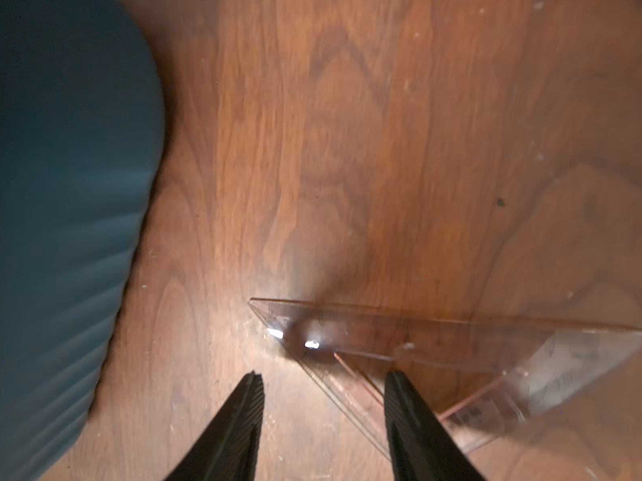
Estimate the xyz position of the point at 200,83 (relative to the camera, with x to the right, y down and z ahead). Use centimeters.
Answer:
(-4.2, -5.1, 9.4)

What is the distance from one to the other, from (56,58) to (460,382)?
5.52 inches

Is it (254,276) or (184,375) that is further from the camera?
(184,375)

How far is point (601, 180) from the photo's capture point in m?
0.068

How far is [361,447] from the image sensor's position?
0.348ft

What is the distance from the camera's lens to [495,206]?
0.076 m

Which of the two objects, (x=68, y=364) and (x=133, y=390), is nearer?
(x=68, y=364)

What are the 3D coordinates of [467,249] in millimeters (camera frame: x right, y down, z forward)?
(44, 3, 80)

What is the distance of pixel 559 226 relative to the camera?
72 millimetres

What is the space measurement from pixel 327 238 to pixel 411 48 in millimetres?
58

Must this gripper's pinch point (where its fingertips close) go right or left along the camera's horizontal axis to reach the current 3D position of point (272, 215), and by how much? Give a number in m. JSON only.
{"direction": "left", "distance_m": 0.021}

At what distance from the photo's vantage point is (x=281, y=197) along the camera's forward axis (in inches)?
3.72

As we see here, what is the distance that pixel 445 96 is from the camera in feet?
0.243

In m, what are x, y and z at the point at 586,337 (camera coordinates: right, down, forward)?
(0.077, 0.026, 0.076)

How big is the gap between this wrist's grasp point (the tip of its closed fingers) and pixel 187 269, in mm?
72

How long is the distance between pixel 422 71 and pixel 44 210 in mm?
107

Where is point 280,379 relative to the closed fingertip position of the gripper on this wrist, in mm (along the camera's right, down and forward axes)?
(-20, 3, 15)

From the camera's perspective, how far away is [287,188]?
0.093 m

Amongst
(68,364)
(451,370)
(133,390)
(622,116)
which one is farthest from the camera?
(133,390)

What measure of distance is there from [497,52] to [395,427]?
10.4cm

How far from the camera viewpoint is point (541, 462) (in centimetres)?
8.7

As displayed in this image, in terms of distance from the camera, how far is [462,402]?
0.297 feet

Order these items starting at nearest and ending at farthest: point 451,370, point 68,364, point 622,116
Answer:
point 622,116, point 451,370, point 68,364

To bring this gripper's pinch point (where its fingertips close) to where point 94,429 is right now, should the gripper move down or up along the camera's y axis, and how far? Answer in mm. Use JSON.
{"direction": "down", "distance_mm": 51}

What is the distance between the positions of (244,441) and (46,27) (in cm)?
10.9

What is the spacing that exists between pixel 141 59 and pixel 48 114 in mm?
37
